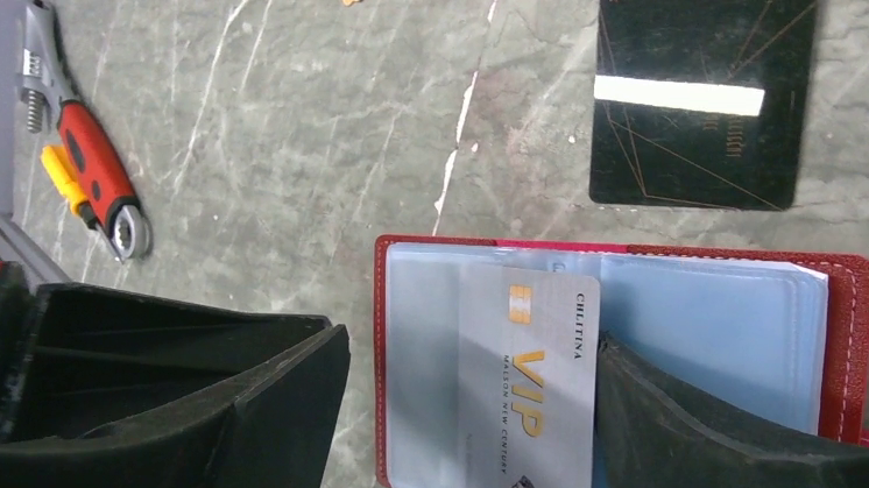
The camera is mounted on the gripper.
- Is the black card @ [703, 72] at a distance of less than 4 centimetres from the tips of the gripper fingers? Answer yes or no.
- no
